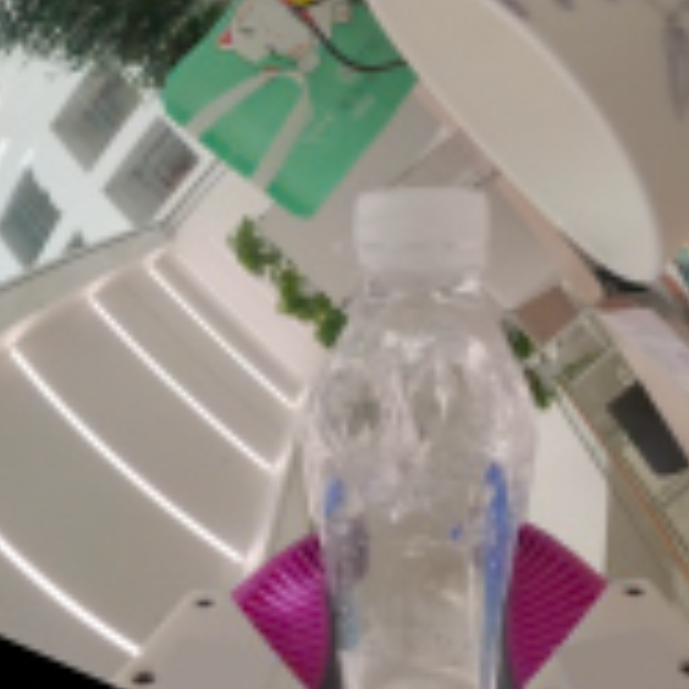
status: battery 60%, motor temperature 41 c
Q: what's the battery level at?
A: 60%
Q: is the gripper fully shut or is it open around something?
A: open, around a bottle
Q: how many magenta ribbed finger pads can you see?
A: there are two magenta ribbed pads.
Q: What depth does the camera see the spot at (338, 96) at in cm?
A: ~50 cm.
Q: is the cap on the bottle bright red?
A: no, the bottle's cap is white.
